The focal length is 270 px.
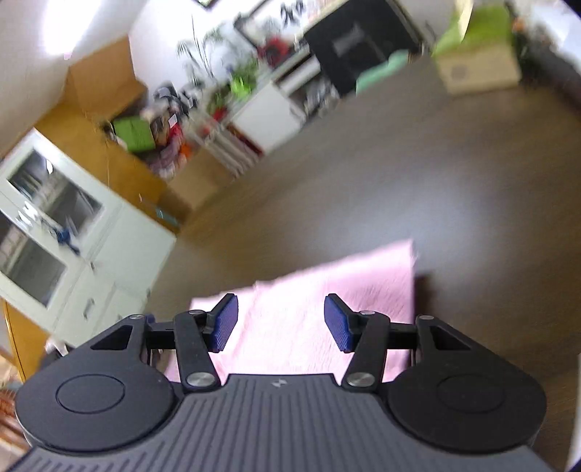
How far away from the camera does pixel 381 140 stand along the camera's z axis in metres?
0.275

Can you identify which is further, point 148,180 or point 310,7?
point 148,180

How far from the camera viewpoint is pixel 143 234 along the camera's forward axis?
1.403 m

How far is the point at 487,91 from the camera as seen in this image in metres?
0.179

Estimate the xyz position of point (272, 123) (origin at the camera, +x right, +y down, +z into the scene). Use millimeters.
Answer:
(-61, -709, 1576)

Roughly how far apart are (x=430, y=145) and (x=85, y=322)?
4.880 ft

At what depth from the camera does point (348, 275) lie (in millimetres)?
196

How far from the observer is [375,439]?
3.9 centimetres

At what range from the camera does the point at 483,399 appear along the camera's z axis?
40 millimetres

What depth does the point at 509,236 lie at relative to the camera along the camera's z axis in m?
0.117

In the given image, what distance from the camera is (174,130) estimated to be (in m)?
2.127

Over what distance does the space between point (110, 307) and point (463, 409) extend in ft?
4.903

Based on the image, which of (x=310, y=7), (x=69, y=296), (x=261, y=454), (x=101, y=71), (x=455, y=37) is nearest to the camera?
(x=261, y=454)

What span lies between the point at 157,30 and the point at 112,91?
2.247 feet

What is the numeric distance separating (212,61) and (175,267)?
6.079 feet

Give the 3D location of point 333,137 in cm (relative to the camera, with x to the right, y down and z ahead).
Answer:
(7.5, -14.6, 37.0)

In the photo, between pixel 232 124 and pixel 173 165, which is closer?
pixel 232 124
